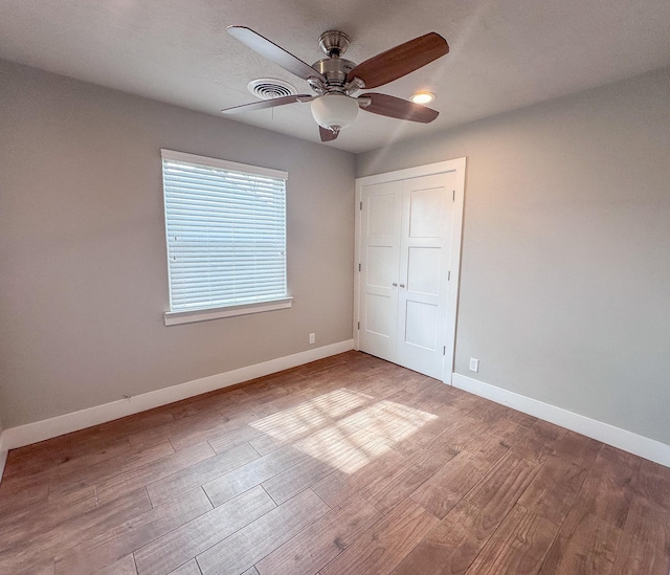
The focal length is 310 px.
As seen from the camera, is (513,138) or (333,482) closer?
(333,482)

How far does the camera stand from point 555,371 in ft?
8.09

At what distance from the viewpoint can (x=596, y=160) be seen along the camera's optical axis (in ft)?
7.13

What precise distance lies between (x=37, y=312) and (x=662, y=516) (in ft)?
12.8

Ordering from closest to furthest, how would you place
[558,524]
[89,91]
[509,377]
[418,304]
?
[558,524]
[89,91]
[509,377]
[418,304]

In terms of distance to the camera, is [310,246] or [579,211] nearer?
[579,211]

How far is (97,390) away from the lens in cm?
238

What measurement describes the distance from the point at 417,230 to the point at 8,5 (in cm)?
310

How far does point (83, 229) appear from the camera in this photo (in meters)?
2.23

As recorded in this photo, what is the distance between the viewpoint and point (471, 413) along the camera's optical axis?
262 centimetres

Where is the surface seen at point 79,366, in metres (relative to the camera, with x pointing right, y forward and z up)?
(-1.89, 2.29, -0.58)

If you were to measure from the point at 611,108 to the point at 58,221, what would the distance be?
382 centimetres

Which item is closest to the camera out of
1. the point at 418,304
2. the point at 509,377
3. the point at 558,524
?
the point at 558,524

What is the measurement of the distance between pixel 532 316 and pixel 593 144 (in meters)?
1.31

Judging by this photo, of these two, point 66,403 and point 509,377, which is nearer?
point 66,403

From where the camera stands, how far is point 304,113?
2631 mm

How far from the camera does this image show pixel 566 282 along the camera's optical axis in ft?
7.74

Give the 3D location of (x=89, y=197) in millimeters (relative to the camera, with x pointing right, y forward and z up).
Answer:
(-1759, 2232, 645)

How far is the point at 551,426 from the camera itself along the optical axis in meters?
2.44

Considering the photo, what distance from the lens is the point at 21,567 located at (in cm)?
134

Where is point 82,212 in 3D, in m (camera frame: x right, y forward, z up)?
(-1.80, 2.21, 0.54)

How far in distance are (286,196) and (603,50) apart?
2553 millimetres

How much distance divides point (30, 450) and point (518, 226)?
3938mm
